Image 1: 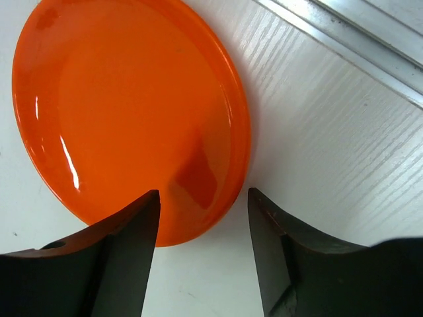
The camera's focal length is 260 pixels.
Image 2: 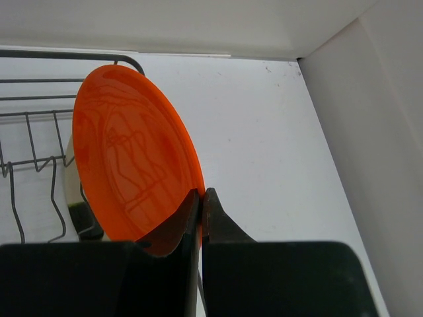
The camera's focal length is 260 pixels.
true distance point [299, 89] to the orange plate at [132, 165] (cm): 51.7
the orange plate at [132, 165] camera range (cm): 18.9
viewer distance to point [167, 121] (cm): 15.4
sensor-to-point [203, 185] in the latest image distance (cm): 13.8
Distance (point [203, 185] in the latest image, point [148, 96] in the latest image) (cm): 6.5
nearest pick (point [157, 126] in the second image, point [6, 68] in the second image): point [157, 126] in the second image
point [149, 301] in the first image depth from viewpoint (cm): 21.1
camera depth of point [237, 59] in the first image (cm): 12.9
